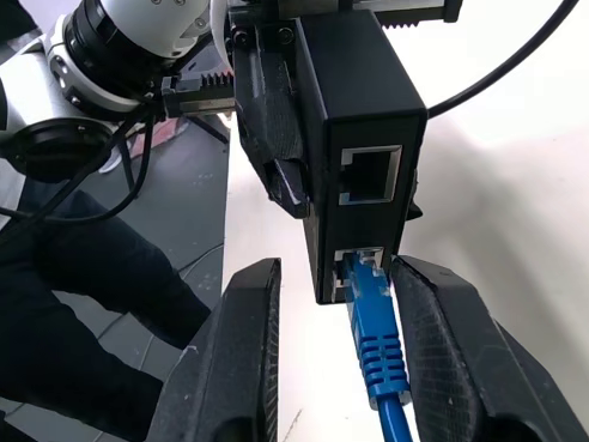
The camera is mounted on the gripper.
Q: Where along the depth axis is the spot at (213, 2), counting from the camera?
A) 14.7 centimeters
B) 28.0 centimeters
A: A
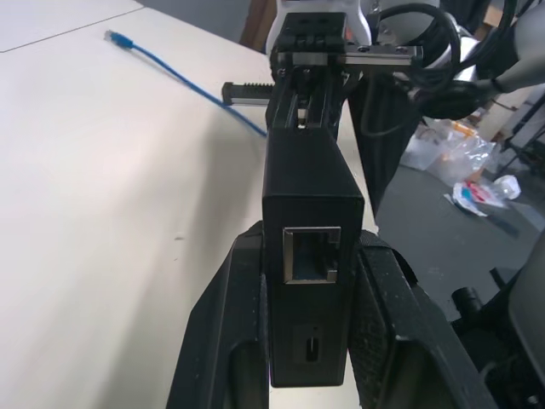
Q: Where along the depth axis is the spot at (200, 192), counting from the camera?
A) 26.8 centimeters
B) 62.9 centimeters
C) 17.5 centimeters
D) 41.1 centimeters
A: A
